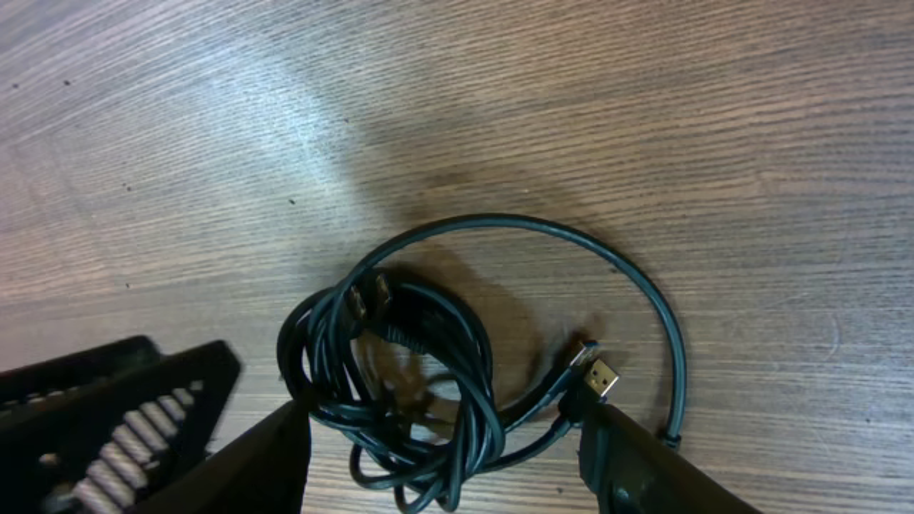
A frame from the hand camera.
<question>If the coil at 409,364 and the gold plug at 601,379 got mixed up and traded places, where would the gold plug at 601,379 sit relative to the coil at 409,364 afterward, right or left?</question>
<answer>Left</answer>
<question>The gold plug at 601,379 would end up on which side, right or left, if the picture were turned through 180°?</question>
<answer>Left</answer>
